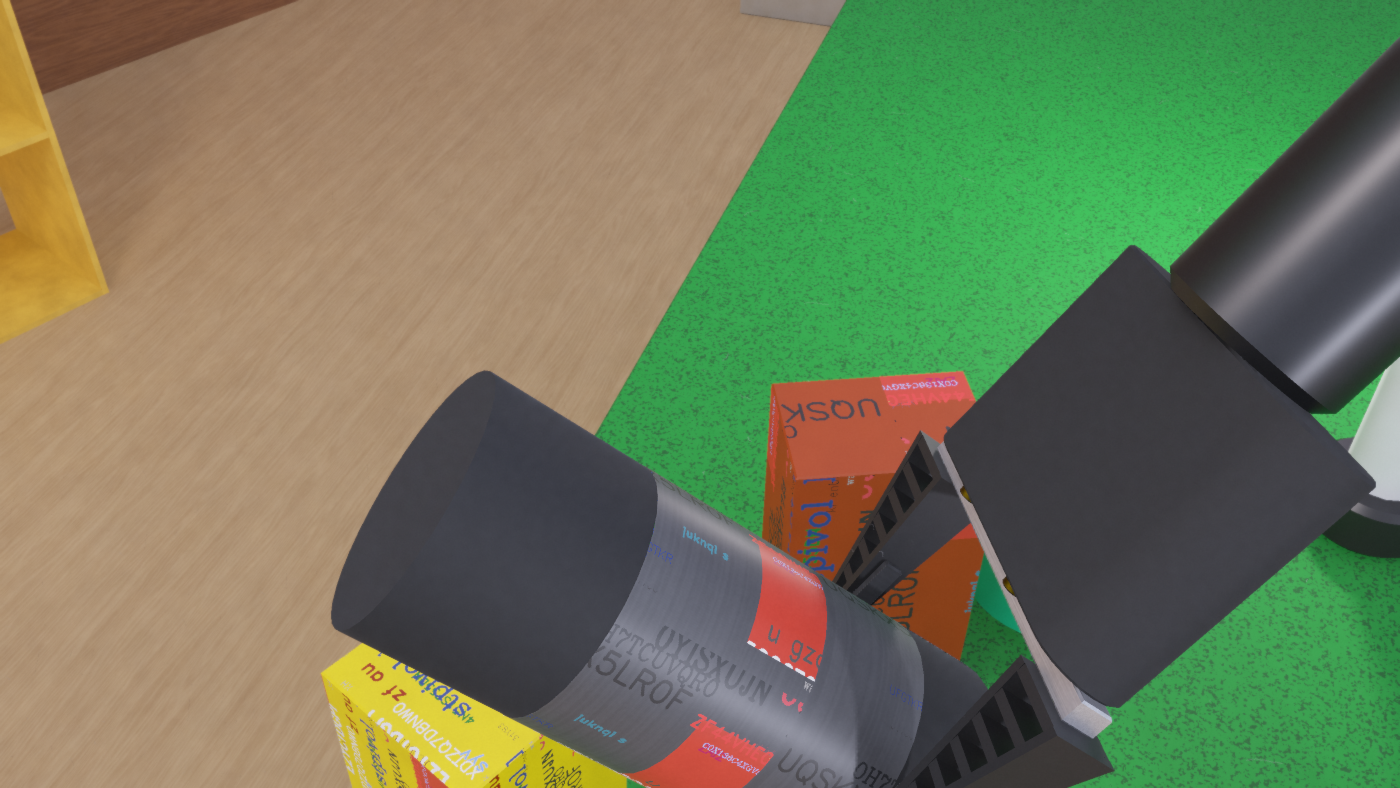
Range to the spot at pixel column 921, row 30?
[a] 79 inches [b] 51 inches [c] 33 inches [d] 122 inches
b
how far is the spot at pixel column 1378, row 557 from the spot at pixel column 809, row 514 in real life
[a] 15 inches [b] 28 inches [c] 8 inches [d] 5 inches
a
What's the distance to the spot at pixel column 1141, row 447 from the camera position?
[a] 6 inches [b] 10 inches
b
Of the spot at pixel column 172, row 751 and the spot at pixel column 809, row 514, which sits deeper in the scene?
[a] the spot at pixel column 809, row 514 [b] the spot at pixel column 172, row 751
b
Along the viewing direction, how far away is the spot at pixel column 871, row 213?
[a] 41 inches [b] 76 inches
a
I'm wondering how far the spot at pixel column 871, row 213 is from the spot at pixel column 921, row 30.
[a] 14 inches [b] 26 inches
a
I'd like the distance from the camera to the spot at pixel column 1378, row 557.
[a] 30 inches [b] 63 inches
a
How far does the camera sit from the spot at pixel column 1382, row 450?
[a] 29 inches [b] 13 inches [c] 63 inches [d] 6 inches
a
